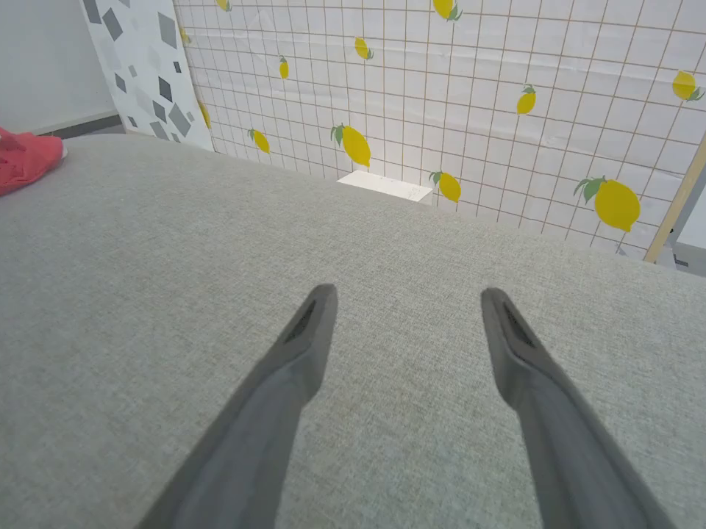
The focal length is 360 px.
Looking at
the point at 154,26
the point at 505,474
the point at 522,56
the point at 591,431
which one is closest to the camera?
the point at 591,431

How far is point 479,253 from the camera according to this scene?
9.20 inches

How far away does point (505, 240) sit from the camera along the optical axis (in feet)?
0.818

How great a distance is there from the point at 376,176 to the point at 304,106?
25.8 centimetres

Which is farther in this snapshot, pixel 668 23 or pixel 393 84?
pixel 393 84

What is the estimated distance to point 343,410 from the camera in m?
0.143

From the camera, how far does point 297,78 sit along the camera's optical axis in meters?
0.898

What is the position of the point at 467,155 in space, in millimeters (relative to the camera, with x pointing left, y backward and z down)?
(-241, -741, -231)

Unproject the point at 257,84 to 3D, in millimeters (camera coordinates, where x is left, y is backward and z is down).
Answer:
(250, -981, -474)

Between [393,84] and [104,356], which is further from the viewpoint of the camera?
[393,84]

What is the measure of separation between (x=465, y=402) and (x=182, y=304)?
5.88 inches

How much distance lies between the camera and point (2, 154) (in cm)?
32.1

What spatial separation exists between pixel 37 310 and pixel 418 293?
20.0 cm

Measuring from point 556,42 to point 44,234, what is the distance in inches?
27.75

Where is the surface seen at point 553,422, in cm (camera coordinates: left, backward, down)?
(-3.7, -6.3, 3.0)

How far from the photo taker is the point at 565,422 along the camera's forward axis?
6.2 cm

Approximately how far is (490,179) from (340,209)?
0.556 m

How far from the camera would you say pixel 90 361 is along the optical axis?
6.79 inches

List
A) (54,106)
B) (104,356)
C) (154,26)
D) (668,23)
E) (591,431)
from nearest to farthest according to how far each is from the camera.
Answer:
1. (591,431)
2. (104,356)
3. (668,23)
4. (154,26)
5. (54,106)

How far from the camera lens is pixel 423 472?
12.1cm

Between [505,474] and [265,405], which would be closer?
[265,405]

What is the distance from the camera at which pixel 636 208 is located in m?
0.598

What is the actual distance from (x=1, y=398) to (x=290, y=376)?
155 mm
